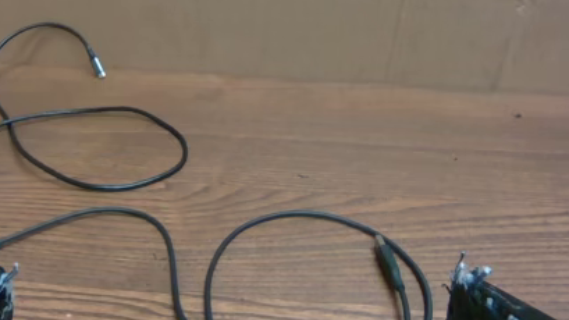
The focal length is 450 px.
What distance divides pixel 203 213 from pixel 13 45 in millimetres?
429

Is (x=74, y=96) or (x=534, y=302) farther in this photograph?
(x=74, y=96)

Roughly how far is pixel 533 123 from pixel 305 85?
10.83 inches

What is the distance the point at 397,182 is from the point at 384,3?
0.262m

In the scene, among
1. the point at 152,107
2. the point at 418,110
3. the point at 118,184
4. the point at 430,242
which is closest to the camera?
the point at 430,242

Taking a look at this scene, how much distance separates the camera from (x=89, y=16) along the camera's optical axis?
1.866ft

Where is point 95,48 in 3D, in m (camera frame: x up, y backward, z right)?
(0.154, -0.592, -0.261)

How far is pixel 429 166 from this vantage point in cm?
46.4

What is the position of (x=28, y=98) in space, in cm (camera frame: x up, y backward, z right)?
(7.4, -51.3, -31.0)

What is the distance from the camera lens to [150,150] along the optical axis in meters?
0.442

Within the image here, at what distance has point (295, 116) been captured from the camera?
0.530 metres

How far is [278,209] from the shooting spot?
1.267 ft

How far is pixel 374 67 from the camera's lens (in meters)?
0.621

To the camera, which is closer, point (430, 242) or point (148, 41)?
point (430, 242)

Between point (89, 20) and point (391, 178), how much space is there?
434 mm

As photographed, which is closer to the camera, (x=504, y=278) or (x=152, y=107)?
(x=504, y=278)

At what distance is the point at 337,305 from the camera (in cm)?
30.9

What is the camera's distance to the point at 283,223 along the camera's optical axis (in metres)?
0.373

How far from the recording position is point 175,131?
18.61 inches

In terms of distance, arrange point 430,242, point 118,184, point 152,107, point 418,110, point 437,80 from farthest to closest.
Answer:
point 437,80 → point 418,110 → point 152,107 → point 118,184 → point 430,242

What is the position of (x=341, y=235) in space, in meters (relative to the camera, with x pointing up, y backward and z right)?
(-0.059, -0.367, 0.044)

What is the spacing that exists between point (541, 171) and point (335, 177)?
0.208 meters

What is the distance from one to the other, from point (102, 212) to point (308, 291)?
0.177m
